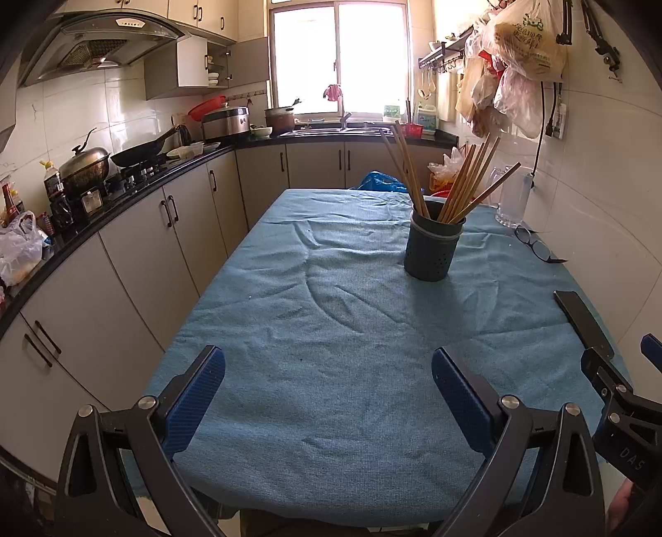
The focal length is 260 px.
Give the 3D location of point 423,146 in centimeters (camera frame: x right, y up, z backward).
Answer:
(57.6, 79.5, -134.0)

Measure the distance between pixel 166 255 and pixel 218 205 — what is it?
539 millimetres

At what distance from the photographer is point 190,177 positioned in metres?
1.06

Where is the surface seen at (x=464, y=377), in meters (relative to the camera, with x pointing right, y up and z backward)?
(0.051, -0.039, -0.081)

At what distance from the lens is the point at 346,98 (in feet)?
5.62

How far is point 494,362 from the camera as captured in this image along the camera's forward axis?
0.24 m

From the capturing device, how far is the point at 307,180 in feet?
5.15

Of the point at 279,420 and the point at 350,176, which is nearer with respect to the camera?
the point at 279,420

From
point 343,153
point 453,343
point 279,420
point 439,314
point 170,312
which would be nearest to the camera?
point 279,420

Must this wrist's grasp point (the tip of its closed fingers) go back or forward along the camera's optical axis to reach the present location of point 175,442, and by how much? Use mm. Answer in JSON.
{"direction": "back", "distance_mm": 72}

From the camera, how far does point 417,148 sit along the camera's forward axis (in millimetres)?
1355

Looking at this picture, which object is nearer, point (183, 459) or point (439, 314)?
point (183, 459)

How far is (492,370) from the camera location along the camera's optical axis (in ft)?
0.76

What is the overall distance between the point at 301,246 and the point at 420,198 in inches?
8.74

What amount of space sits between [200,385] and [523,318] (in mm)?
396

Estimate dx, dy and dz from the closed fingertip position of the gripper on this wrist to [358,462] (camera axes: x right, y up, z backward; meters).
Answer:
(0.025, -0.121, -0.038)

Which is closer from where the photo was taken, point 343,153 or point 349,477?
point 349,477

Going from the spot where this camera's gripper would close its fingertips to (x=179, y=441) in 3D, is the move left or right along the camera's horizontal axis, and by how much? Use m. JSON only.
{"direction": "left", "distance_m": 0.050}

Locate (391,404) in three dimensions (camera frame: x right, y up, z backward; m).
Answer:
(0.059, -0.123, -0.216)

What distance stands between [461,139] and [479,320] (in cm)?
139.2

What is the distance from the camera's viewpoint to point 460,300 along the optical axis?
0.33 meters

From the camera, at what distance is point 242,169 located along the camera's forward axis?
1555 millimetres

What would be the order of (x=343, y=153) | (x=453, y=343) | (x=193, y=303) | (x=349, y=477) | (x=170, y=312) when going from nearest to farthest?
(x=349, y=477), (x=453, y=343), (x=170, y=312), (x=193, y=303), (x=343, y=153)

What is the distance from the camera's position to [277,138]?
142.1cm

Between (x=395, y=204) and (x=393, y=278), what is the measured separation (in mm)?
306

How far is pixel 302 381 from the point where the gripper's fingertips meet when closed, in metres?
0.13

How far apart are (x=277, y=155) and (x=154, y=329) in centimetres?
123.8
